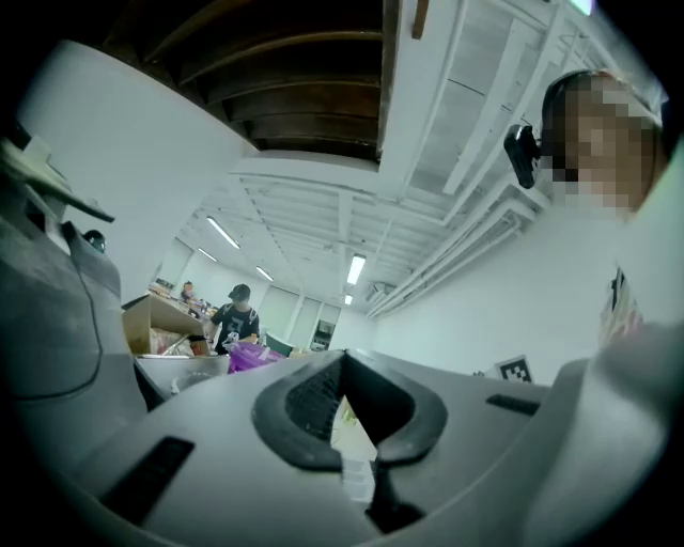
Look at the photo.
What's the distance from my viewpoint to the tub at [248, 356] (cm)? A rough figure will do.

The camera is 33cm from the tub at [248, 356].

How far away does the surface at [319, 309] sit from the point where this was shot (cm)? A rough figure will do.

It's about 505cm away.

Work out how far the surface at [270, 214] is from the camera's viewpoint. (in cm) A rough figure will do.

About 253cm.

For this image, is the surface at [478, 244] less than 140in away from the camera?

Yes

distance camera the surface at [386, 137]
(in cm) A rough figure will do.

90cm from the camera.

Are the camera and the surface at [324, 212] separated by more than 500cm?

No

